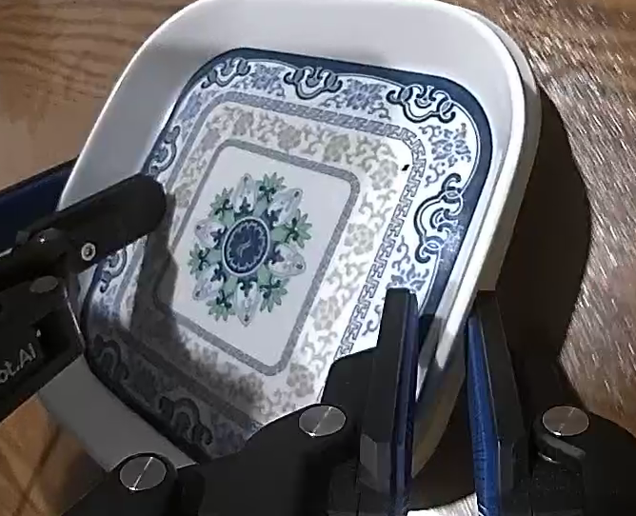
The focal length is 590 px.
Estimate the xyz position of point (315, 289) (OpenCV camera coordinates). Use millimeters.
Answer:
(-1, 8, 154)

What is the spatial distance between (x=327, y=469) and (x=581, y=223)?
0.326ft

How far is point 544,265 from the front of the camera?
0.145 metres

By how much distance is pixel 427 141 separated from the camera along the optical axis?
146mm

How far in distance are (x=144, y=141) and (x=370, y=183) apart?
94mm

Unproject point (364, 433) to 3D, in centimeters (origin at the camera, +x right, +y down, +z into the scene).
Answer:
(0.6, 2.6, 8.6)

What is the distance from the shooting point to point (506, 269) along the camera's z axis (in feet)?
0.493

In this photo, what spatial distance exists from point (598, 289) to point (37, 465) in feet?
0.759

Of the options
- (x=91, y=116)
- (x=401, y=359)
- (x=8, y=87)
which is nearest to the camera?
(x=401, y=359)

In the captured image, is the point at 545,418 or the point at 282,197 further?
the point at 282,197

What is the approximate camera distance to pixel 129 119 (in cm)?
19.8

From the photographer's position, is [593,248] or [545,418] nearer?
[545,418]

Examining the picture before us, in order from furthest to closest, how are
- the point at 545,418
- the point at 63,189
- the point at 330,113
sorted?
the point at 63,189 → the point at 330,113 → the point at 545,418

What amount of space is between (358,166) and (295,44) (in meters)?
0.051

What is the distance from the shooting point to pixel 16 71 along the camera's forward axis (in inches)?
12.96

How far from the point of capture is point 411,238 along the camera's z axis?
142 millimetres

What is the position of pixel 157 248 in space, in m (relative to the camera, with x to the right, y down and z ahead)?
(-0.053, -0.002, 0.188)

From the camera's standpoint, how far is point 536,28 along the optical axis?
0.162 metres

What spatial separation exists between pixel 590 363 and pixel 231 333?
3.80 inches

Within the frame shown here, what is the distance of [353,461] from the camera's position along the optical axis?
8.5 centimetres

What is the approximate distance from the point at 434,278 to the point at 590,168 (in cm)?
5.4

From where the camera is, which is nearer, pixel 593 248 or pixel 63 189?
pixel 593 248

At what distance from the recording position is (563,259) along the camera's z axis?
14.3 cm
